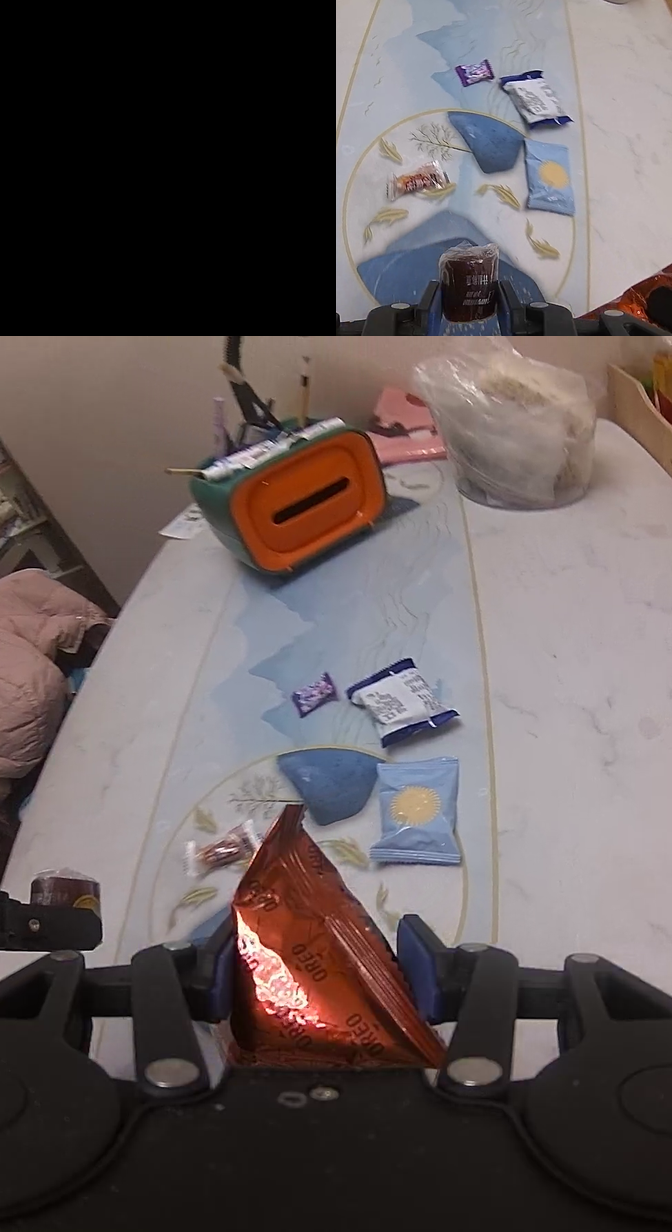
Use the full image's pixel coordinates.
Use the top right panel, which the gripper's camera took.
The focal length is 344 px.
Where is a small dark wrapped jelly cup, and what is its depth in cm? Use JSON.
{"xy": [469, 285], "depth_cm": 14.0}
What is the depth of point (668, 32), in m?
0.584
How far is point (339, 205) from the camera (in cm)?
31.6
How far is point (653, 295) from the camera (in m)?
0.161
